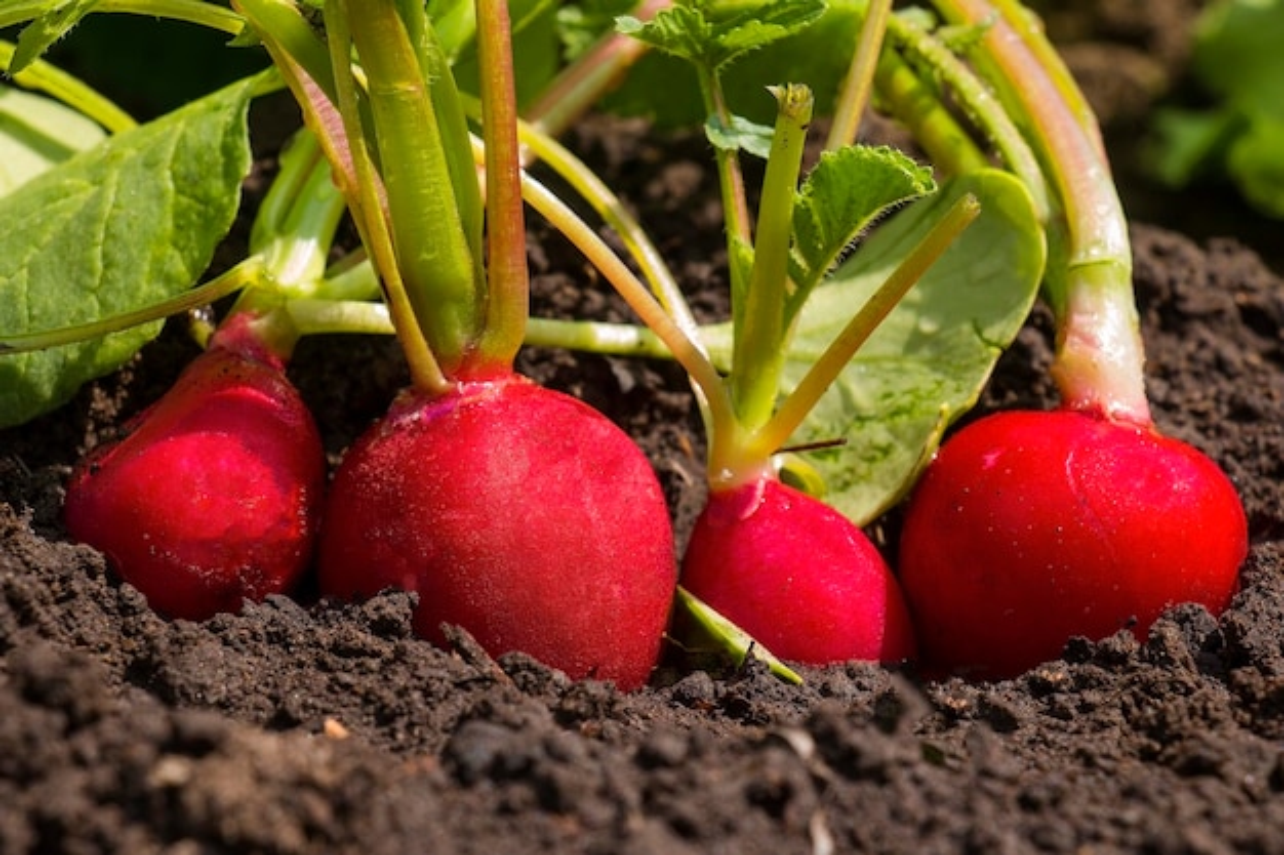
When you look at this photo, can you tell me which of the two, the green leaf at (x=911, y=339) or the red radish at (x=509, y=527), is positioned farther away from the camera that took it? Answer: The green leaf.
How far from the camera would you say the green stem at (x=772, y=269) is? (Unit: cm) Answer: Estimated at 23.4cm.
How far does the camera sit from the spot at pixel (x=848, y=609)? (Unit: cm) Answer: Somewhere near 23.9cm.
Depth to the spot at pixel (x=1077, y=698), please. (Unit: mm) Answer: Maybe 227mm.
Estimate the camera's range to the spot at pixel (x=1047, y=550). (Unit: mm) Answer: It's 237mm away.
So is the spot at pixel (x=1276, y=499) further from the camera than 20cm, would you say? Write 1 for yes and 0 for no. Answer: 1
